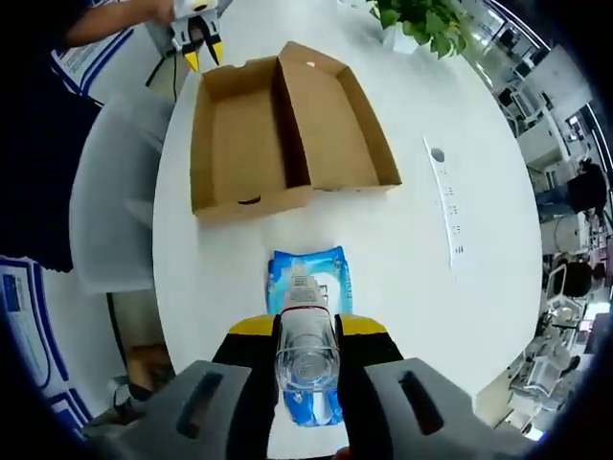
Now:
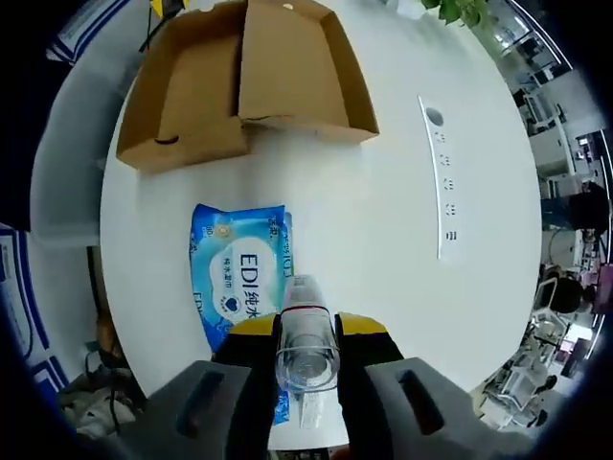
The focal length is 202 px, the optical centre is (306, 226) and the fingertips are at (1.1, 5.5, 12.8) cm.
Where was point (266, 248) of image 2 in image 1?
[332, 279]
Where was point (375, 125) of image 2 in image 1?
[399, 177]
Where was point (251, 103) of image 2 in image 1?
[315, 173]
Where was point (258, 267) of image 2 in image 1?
[328, 294]
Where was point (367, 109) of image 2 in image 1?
[392, 166]
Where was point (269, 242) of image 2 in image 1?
[334, 275]
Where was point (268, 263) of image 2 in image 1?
[334, 290]
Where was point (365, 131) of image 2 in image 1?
[392, 185]
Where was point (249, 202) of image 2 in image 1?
[309, 245]
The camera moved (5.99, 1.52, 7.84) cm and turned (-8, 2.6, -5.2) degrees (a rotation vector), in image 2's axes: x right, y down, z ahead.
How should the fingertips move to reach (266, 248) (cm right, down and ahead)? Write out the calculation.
Match in image 1: (332, 279)
Lens distortion: small
Without the rotation = (332, 279) rotated by (8, -2.6, 5.2) degrees = (319, 251)
Disparity in x = 319 − 266 = 53 px
Pixels from centre = 319 − 306 = 13 px
Depth = (focal length × move right − pixels from centre × move ahead) ÷ disparity = (202 × 5.99 − 13 × 7.84) ÷ 53 = (1209.98 − 101.92) ÷ 53 = 1108.06 ÷ 53 = 20.9 cm
Right of the camera = (x − centre x) × depth ÷ focal length = (266 − 306) × 20.9 ÷ 202 = -4.1 cm
Down from the camera = (y − centre y) × depth ÷ focal length = (248 − 226) × 20.9 ÷ 202 = 2.3 cm
Offset = (right, down, depth) − fingertips = (-4.1, 2.3, 20.9) − (1.1, 5.5, 12.8) = (-5.2, -3.2, 8.1) cm
Is that point where the fingertips would close? no
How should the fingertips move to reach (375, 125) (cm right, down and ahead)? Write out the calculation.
Match in image 1: (399, 177)
Lens distortion: too large to triangulate
Depth ≈ 21.1 cm
Right of the camera ≈ 8.3 cm
Down from the camera ≈ -12.2 cm
Offset = (right, down, depth) − fingertips = (8.3, -12.2, 21.1) − (1.1, 5.5, 12.8) = (7.2, -17.7, 8.3) cm
Is that point where the fingertips would close? no
